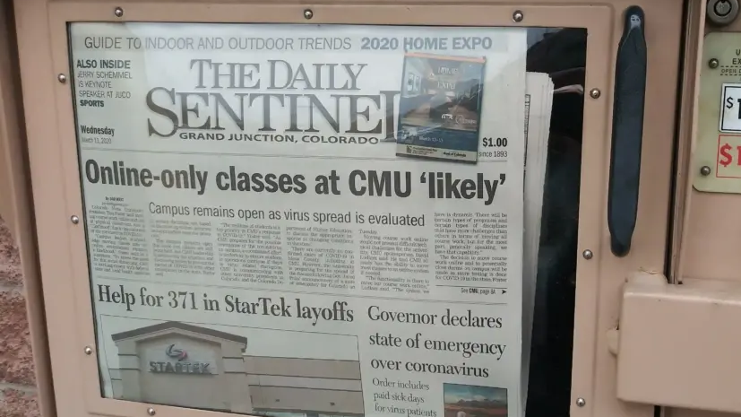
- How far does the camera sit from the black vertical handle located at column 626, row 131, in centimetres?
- approx. 48.9 cm
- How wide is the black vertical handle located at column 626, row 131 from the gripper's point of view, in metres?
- approx. 0.017 m
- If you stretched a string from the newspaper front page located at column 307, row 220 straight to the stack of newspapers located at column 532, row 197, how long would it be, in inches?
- approx. 6.0 in
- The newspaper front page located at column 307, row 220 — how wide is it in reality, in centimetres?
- approx. 28.2 cm
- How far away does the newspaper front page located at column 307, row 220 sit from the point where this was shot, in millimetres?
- approx. 550 mm
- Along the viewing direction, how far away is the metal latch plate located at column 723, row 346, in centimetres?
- approx. 49.3 cm
